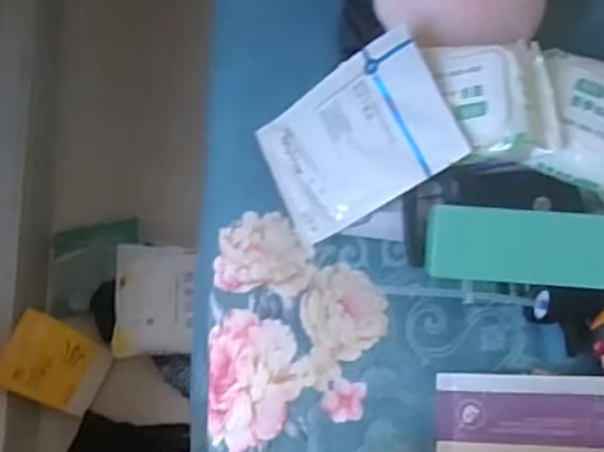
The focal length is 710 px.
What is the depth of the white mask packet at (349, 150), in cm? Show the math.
Edges: (275, 184), (438, 87)
Actual size ≈ 14.9 cm
Apparent size = sqrt((438 - 275)^2 + (184 - 87)^2) = 190 px
Distance from the camera = focal length * actual size / apparent size = 710 * 14.9 / 190 = 55.7 cm
